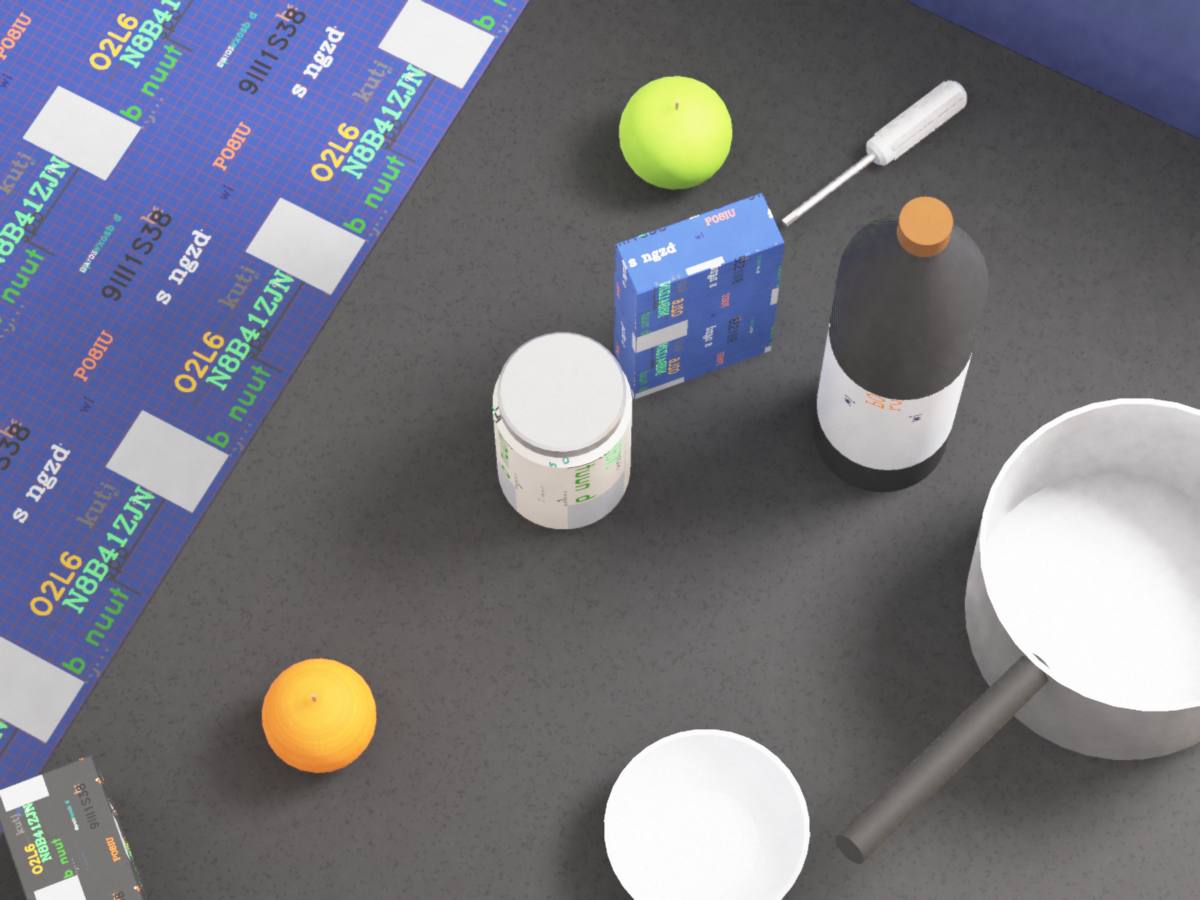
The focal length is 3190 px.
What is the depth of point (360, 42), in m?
3.019
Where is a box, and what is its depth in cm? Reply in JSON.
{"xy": [696, 295], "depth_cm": 196.7}
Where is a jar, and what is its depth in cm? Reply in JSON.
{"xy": [563, 430], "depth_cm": 193.2}
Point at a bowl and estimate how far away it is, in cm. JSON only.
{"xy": [706, 821], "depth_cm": 197.7}
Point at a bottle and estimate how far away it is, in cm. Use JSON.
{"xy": [898, 346], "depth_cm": 184.6}
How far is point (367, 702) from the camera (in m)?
1.959
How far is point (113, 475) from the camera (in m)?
2.857
